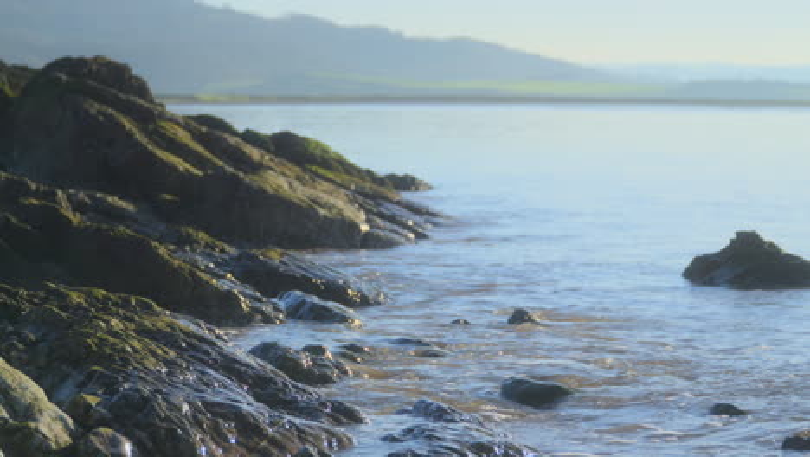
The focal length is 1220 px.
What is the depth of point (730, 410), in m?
12.609
